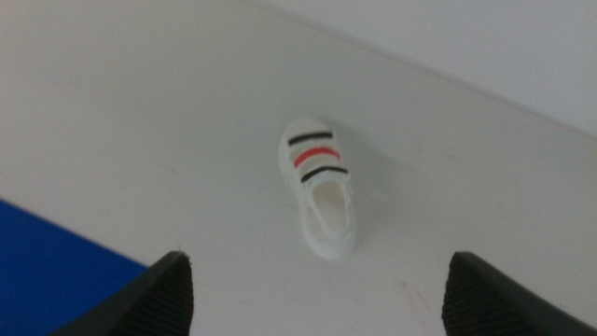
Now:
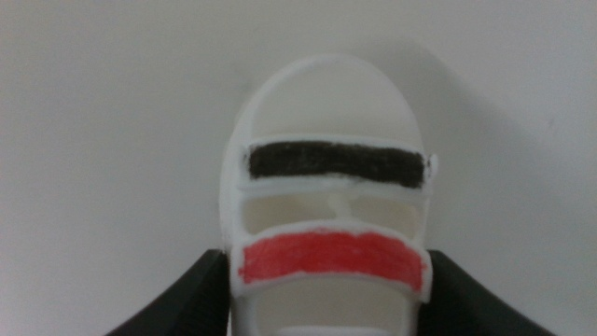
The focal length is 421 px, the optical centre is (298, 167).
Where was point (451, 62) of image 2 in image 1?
[363, 118]
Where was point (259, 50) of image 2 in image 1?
[299, 125]
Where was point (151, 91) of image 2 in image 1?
[265, 144]
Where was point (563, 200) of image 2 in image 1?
[414, 155]
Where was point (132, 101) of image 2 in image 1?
[259, 148]
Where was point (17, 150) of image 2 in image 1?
[220, 171]
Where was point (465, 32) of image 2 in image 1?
[365, 109]
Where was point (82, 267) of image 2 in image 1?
[249, 208]
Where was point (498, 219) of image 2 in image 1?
[393, 165]
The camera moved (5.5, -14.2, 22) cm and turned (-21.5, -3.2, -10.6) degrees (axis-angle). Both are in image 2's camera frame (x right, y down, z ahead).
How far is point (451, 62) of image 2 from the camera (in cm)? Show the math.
Match in image 1: (363, 118)
Lens distortion: small
Without the rotation = (363, 118) rotated by (21.5, 3.2, 10.6) degrees = (422, -41)
Disparity in y = -41 − 62 = -103 px
Pixels from centre = -41 − 167 = -208 px
Depth = (focal length × move down − pixels from centre × move ahead) / disparity = (421 × (-14.2) − (-208) × 22) / (-103) = (-5978.2 − (-4576)) / (-103) = -1402.2 / (-103) = 13.6 cm
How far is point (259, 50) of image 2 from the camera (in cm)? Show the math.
Match in image 1: (299, 125)
Lens distortion: small
Without the rotation = (299, 125) rotated by (21.5, 3.2, 10.6) degrees = (349, -45)
Disparity in y = -45 − 50 = -95 px
Pixels from centre = -45 − 167 = -212 px
Depth = (focal length × move down − pixels from centre × move ahead) / disparity = (421 × (-14.2) − (-212) × 22) / (-95) = (-5978.2 − (-4664)) / (-95) = -1314.2 / (-95) = 13.8 cm
